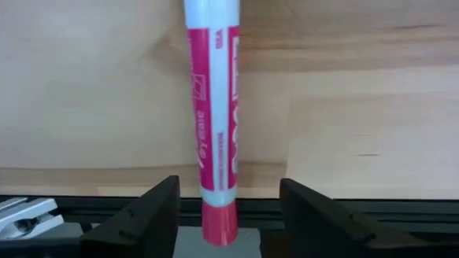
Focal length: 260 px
> Check whether the pink marker located at (x=214, y=118) sits less than 60 mm away from the jaw tips. Answer yes or no.
yes
